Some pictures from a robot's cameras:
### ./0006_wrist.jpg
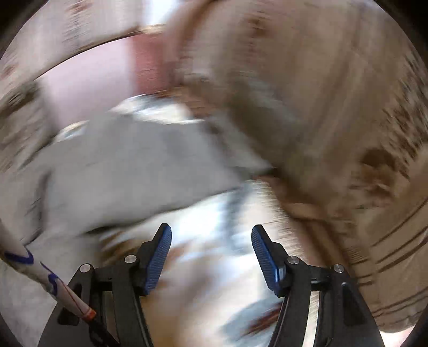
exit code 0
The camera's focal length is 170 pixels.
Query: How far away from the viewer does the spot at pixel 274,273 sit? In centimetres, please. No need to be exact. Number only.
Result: 7
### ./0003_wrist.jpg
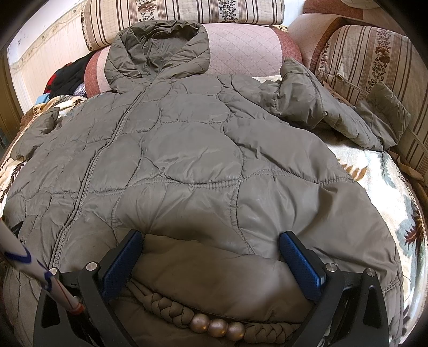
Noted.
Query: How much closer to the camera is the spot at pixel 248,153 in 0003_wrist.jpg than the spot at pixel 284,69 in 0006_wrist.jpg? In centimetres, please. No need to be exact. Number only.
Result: 5
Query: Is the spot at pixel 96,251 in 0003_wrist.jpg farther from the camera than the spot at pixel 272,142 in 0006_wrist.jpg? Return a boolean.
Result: false
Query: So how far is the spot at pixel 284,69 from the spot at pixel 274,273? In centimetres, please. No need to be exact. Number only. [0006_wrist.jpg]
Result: 25
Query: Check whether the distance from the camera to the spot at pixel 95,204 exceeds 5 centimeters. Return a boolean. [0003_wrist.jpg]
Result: true
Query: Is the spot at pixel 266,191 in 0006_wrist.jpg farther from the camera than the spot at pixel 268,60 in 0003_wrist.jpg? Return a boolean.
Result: false
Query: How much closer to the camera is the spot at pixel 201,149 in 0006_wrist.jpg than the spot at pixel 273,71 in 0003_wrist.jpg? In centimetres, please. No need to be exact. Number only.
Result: 18
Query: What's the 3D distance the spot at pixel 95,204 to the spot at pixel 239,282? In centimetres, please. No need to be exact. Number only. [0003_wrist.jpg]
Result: 13
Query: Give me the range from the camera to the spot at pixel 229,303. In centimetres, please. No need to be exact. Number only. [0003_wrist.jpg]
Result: 6
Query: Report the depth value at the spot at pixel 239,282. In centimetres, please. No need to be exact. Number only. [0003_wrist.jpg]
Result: 7
